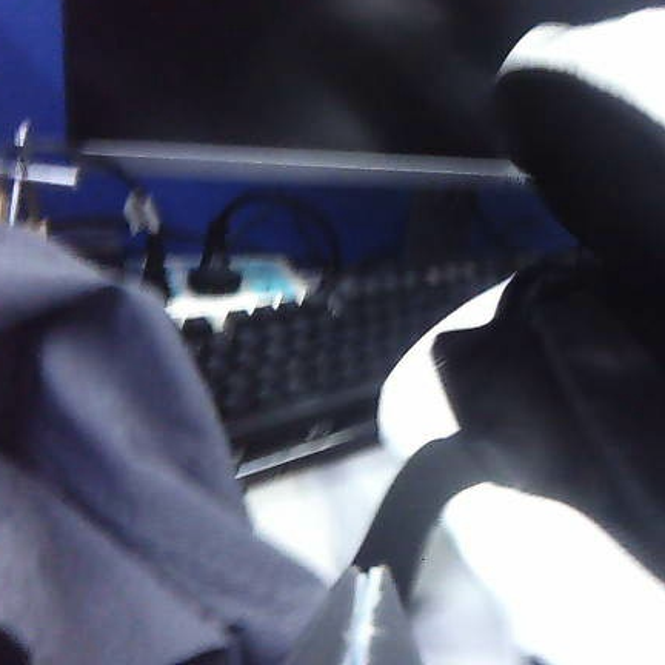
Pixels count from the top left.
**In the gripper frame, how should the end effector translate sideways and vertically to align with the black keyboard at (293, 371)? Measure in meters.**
left: 0.078 meters; down: 0.163 meters

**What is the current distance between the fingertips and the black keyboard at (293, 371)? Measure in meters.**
0.333 meters

